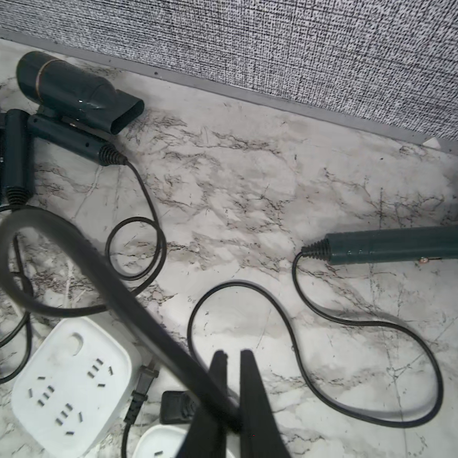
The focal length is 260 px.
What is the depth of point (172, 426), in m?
0.23
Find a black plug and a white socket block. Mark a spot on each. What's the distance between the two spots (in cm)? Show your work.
Black plug: pixel (178, 406), depth ≈ 24.8 cm
White socket block: pixel (74, 384), depth ≈ 24.5 cm
Offset across the image ≈ 10.1 cm
Depth offset = 24.8 - 24.5 = 0.3 cm
Distance = sqrt(offset across the image^2 + depth offset^2) = sqrt(10.1^2 + 0.3^2) = 10.1 cm
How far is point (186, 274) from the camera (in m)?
0.31
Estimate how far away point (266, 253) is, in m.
0.31
